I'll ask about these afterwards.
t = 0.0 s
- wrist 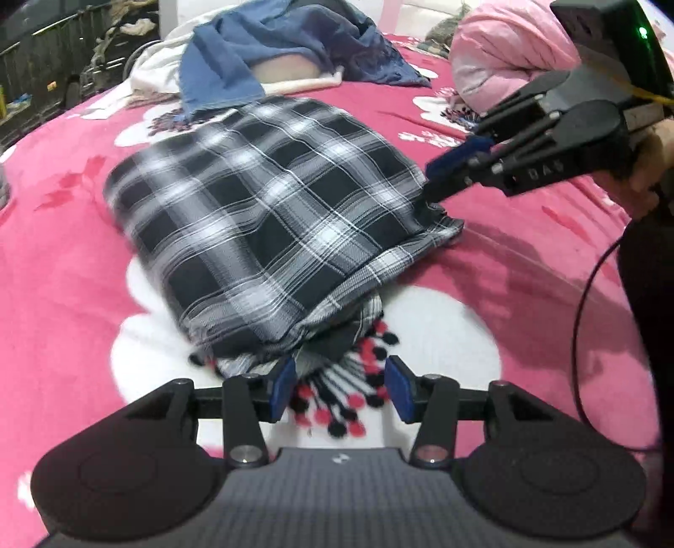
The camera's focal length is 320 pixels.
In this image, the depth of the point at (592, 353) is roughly 20.2 cm.
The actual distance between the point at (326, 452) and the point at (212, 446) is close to 11.8 cm.
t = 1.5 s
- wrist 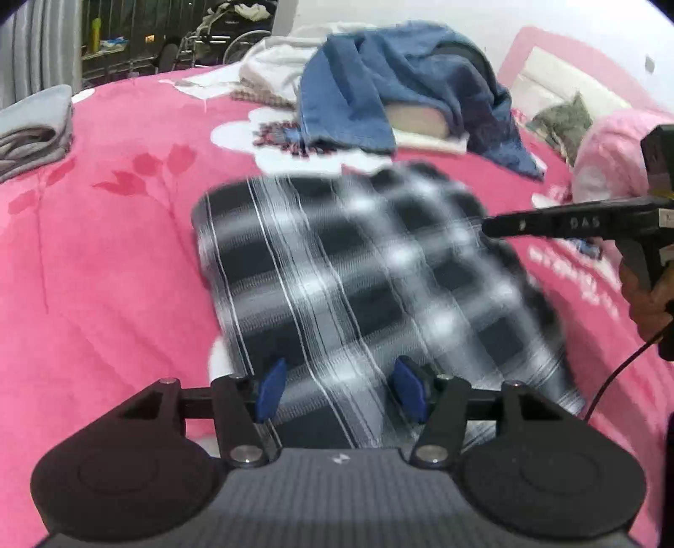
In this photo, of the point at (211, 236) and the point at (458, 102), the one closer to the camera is the point at (211, 236).
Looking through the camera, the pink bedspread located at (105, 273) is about 18.4 cm away.
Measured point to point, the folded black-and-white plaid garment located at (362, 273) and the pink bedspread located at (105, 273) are 18.6 cm apart.
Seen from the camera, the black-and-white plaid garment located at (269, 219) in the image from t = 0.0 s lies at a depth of 21.8 cm.
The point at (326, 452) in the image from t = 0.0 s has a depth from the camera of 6.2 cm.
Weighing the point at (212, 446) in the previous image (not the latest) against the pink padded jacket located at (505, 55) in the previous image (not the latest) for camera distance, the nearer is the point at (212, 446) in the previous image (not the latest).
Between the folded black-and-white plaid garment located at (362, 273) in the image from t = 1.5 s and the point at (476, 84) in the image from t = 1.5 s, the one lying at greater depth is the point at (476, 84) in the image from t = 1.5 s.
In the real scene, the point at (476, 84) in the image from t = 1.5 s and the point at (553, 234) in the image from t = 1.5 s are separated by 42.1 cm, point to point.
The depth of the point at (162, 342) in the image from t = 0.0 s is 17.6 cm.
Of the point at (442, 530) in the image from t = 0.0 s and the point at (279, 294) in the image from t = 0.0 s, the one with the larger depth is the point at (279, 294) in the image from t = 0.0 s.
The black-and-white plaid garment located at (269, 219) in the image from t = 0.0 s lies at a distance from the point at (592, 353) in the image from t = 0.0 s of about 28.7 cm.
